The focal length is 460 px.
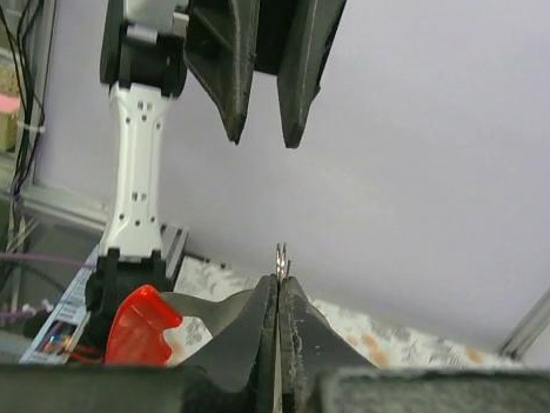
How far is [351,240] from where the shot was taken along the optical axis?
86.2 centimetres

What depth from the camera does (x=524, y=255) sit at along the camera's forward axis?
864mm

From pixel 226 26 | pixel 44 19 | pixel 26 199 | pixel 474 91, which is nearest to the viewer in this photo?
pixel 226 26

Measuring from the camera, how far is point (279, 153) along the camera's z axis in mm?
790

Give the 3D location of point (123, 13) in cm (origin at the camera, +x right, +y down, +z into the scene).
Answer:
(-16.3, -20.7, 50.6)

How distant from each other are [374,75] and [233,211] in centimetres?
33.5

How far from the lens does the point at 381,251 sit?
87.1 centimetres

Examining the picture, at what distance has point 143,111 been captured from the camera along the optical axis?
52.2 cm

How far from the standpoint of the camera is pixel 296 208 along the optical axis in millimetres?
836

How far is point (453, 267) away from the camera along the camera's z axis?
882mm

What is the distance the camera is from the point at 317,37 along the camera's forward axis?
0.625 ft

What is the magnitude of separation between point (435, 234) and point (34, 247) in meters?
0.696

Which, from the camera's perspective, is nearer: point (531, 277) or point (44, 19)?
point (44, 19)

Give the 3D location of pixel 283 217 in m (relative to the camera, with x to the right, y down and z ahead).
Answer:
(0.016, 0.020, 0.845)

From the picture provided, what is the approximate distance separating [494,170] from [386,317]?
36.1 cm

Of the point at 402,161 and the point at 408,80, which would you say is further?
the point at 402,161

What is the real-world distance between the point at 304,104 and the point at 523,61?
668mm

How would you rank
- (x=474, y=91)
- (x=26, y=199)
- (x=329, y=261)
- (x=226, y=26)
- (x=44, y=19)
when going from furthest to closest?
(x=329, y=261)
(x=26, y=199)
(x=474, y=91)
(x=44, y=19)
(x=226, y=26)

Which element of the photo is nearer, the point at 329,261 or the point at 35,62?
the point at 35,62

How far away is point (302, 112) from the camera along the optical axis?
0.599ft

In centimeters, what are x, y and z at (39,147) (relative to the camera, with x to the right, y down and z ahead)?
(-40.0, -9.9, 79.0)

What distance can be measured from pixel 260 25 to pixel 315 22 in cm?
4.7

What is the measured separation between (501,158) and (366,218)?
0.250 metres
